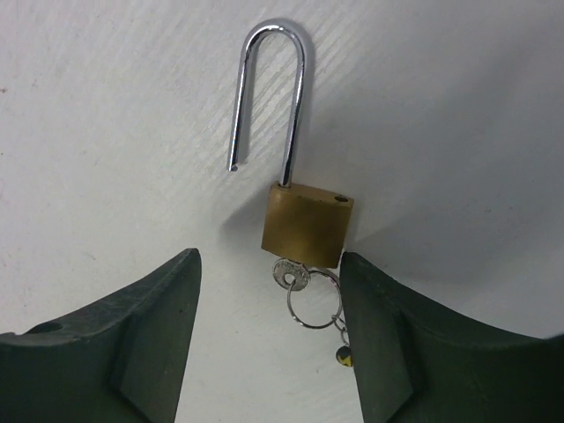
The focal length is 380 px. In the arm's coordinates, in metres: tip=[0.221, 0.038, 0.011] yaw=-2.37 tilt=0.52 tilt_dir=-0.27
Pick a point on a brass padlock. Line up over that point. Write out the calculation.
Brass padlock: at (307, 219)
Where the gripper would land: (269, 257)
Gap right in the image: about 0.014 m
Gap up in the image: about 0.019 m
Image right, in the arm's axes = (cos(yaw), sin(yaw)) = (cos(-2.37), sin(-2.37)) = (-0.717, -0.697)
Image up, in the arm's axes = (-sin(yaw), cos(yaw)) = (0.697, -0.717)
Move = gap right * image right + gap up * image up = 0.014 * (-0.717, -0.697) + 0.019 * (0.697, -0.717) = (0.003, -0.023) m
New position = tip + move = (0.221, 0.038) + (0.003, -0.023) = (0.224, 0.015) m
Length of the move = sqrt(0.003^2 + (-0.023)^2) = 0.023 m
Lined up before the move (within 0.02 m)? 0.023 >= 0.02, so no
